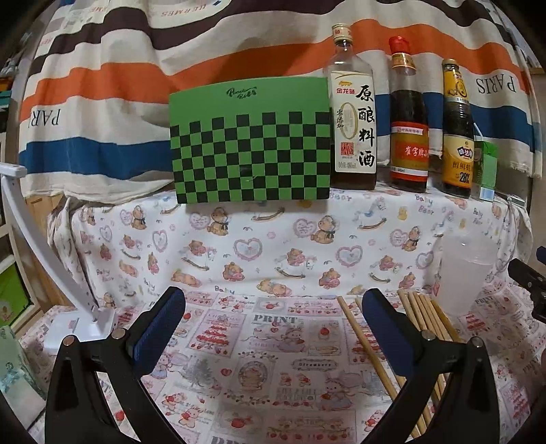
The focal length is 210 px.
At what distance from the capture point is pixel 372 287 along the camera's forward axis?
277 millimetres

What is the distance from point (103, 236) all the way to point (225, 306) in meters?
0.255

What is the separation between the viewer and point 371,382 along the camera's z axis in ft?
0.466

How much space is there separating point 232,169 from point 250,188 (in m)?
0.027

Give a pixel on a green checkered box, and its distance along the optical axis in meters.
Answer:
(251, 143), 0.199 meters

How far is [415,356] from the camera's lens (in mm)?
51

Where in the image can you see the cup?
[464, 270]

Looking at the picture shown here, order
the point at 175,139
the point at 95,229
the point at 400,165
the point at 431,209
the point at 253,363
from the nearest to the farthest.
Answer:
the point at 253,363 → the point at 175,139 → the point at 431,209 → the point at 400,165 → the point at 95,229

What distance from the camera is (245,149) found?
0.202 meters

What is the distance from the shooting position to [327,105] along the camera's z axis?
0.587 ft

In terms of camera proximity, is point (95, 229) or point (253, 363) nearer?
point (253, 363)

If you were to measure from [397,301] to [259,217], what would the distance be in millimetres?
230

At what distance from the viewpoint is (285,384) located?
0.155m

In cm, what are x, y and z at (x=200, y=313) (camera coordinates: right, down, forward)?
(-9.6, 11.4, 25.4)

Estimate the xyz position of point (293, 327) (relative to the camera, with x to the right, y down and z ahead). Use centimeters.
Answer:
(2.6, 11.8, 23.0)

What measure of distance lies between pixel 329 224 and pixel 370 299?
0.530 feet

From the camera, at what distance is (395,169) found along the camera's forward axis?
264mm

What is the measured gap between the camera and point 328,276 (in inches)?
10.81

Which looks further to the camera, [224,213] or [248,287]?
[248,287]
